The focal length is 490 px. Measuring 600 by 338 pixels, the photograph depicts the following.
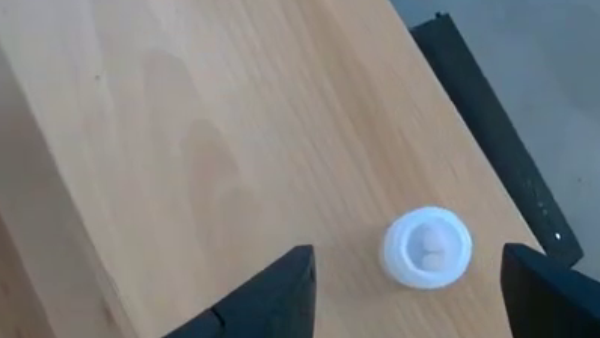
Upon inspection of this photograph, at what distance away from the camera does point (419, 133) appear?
0.825ft

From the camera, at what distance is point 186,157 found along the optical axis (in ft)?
0.853

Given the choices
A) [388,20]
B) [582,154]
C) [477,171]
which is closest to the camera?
[477,171]

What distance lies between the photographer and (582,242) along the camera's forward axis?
1.176m

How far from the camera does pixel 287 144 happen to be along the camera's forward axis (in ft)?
0.842

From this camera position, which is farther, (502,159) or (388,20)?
(502,159)

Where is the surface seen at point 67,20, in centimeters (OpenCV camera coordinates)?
(-12.2, -7.8, 28.0)

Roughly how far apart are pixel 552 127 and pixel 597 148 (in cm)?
13.4

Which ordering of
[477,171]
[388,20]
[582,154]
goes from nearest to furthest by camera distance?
[477,171], [388,20], [582,154]

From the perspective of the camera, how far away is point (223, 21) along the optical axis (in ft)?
0.895

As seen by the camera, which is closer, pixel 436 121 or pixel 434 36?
pixel 436 121

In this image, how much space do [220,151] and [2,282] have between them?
0.256m

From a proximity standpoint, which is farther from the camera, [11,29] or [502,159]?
[502,159]

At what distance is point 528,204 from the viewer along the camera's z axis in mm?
733

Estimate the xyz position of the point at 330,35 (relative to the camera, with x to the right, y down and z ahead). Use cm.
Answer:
(1.8, -7.2, 26.7)

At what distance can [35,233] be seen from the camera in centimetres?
41.2

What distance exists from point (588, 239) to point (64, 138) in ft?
4.178

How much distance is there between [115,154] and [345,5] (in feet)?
0.473

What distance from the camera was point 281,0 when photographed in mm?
273

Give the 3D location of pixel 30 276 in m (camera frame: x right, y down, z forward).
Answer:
(-0.205, 0.083, 0.405)

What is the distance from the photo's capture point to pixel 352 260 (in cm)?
24.2

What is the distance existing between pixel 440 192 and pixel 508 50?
1216 millimetres

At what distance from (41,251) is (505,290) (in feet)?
1.297
